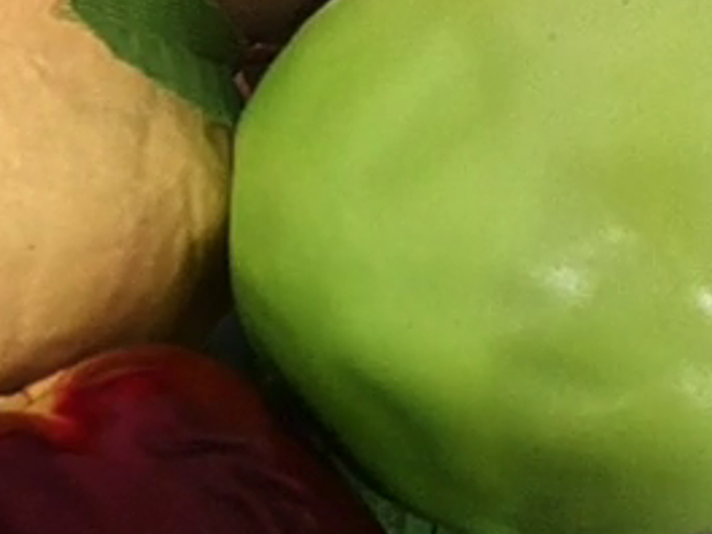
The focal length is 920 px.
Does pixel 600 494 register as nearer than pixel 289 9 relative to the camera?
Yes

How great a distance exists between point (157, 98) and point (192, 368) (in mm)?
31

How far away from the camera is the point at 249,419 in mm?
90

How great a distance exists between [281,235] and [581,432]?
35mm

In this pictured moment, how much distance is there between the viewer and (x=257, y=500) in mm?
82

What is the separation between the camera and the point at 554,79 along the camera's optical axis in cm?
7.9

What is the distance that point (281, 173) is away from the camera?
9.3 centimetres

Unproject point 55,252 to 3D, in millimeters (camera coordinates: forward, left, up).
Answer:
(97, 32, 2)

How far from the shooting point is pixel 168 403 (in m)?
0.084

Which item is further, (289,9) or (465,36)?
(289,9)

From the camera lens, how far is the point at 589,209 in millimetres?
77

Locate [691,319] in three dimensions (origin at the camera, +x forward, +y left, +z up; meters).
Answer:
(0.076, -0.029, -0.004)

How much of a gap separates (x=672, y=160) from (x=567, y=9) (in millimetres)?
16

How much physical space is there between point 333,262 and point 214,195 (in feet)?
0.075

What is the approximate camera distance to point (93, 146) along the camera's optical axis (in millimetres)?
96

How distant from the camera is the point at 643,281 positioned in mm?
76

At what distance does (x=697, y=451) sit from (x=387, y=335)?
0.031 m

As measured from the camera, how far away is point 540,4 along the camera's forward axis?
82mm

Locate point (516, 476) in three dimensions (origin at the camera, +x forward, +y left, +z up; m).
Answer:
(0.086, -0.016, -0.019)

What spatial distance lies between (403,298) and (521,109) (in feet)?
0.065
